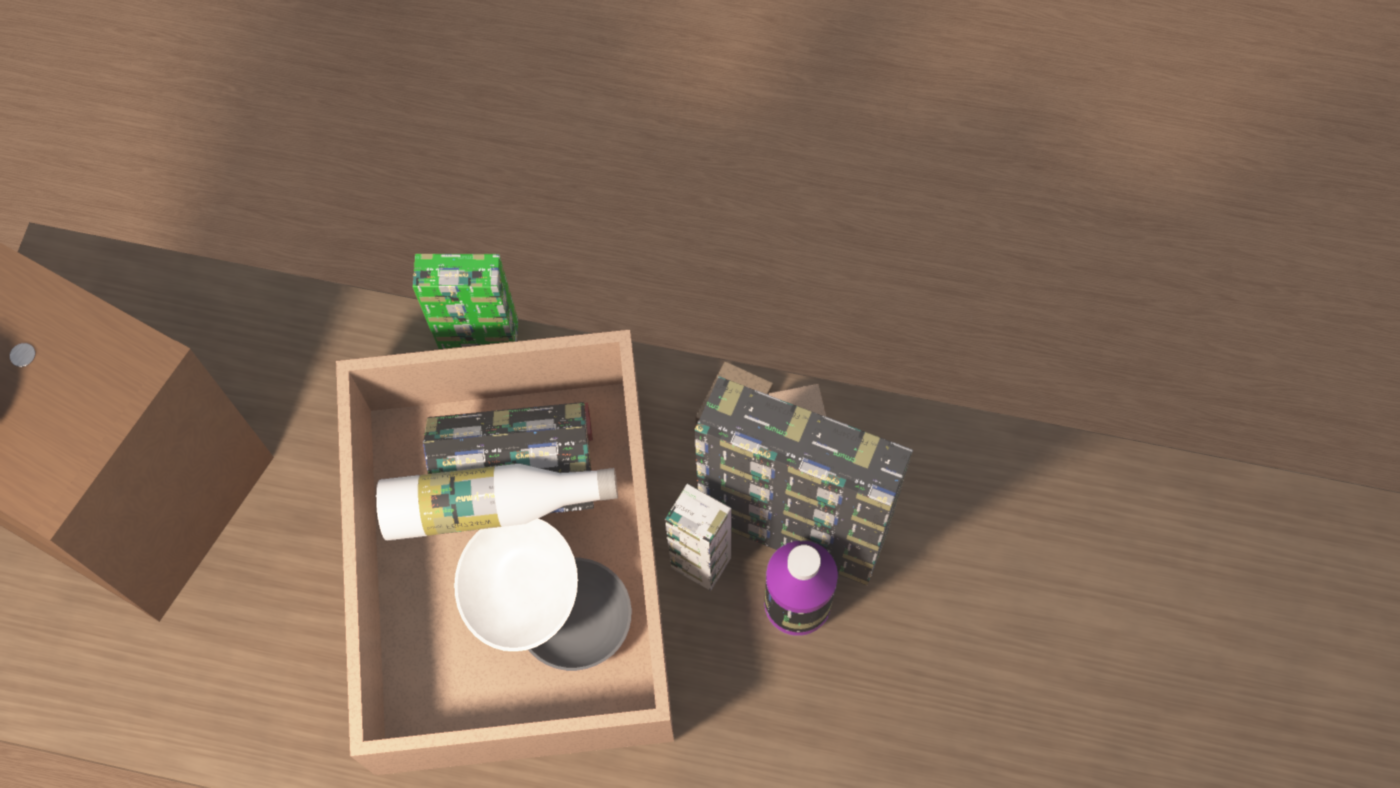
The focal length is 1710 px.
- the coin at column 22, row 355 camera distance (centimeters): 155
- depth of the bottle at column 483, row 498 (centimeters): 166
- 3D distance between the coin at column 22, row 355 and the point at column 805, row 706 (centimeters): 82
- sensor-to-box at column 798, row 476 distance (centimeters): 154
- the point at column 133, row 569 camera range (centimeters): 166
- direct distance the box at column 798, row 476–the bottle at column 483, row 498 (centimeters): 32
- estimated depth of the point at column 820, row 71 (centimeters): 287
